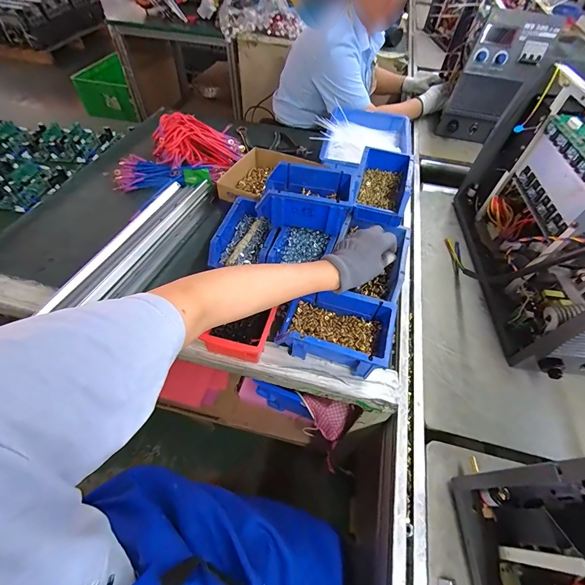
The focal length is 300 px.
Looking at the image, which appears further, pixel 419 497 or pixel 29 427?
pixel 419 497

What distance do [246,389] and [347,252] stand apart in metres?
0.483

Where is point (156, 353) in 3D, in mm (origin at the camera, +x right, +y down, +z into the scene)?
(-118, 52, 263)

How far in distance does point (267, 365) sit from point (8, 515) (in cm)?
33.0

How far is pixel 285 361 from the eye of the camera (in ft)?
1.544

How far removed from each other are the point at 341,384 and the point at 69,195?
0.705 m

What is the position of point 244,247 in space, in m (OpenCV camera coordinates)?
(-0.086, -0.080, 0.546)

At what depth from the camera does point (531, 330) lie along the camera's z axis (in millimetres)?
517

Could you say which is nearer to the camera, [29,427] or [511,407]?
[29,427]

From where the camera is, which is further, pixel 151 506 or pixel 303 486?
pixel 303 486

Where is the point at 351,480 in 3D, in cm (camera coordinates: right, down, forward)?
(18.6, 59.7, 96.8)

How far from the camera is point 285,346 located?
48.4 cm

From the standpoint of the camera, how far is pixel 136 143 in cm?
82.4

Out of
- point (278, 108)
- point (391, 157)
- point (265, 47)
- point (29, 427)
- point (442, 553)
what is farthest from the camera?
point (265, 47)

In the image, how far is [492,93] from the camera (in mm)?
855

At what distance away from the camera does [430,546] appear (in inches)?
14.57

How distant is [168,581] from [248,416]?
438 mm

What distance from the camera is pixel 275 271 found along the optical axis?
39.5 centimetres

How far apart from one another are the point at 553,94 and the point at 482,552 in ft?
2.330

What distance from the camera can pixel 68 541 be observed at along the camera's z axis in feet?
0.569

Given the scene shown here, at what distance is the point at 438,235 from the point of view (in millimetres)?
699

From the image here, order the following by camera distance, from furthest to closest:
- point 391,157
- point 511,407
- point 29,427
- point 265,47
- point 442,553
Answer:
point 265,47 > point 391,157 > point 511,407 > point 442,553 > point 29,427

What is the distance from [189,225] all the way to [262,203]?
0.619ft
